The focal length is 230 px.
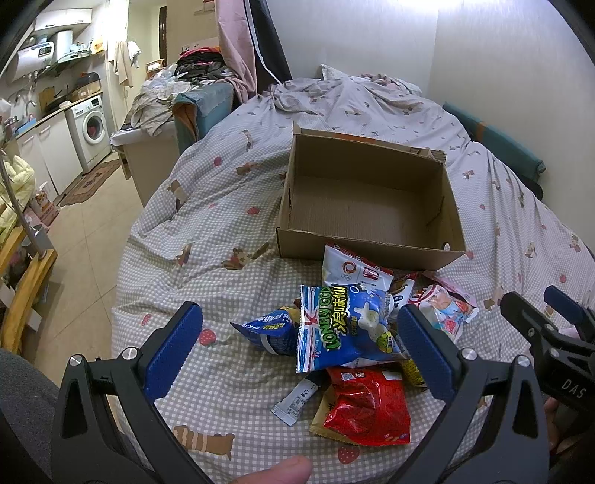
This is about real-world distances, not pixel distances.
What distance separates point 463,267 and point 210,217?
0.489 meters

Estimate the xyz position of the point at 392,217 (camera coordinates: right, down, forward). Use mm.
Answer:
(177, -40, 409)

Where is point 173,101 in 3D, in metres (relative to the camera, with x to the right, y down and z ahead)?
(-0.289, -0.316, 0.401)

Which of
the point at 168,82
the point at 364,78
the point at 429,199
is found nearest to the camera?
the point at 429,199

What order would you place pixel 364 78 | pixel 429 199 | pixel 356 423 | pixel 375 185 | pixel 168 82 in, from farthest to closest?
pixel 364 78
pixel 168 82
pixel 375 185
pixel 429 199
pixel 356 423

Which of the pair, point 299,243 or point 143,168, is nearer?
point 299,243

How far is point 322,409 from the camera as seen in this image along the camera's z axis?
18.5cm

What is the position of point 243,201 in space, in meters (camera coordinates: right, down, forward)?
(-0.110, -0.075, 0.445)

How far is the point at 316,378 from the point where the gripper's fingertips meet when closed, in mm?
138

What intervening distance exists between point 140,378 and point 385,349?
20.0cm

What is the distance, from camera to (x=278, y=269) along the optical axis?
0.334m

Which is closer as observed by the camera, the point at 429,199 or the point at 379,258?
the point at 379,258

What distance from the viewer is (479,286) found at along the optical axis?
31.0cm

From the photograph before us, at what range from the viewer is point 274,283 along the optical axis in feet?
1.031

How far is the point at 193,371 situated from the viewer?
0.213 meters

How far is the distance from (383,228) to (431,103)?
4.059ft

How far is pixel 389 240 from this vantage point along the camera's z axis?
15.17 inches

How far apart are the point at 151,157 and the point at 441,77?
6.564 ft

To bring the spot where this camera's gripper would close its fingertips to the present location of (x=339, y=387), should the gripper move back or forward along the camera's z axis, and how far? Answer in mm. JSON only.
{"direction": "forward", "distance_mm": 49}

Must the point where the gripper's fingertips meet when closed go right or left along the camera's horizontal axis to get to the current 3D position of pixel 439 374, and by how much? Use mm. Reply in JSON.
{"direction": "right", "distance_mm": 50}

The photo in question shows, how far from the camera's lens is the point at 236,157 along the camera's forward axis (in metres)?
0.535

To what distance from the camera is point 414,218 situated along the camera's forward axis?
1.344 feet

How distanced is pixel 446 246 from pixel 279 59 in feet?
4.612

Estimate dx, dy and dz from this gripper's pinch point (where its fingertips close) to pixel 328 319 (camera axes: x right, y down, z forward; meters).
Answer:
(0.028, 0.041, 0.075)

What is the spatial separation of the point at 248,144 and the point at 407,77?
1625mm

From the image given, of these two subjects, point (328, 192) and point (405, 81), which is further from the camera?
point (405, 81)

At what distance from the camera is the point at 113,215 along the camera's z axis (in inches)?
46.59
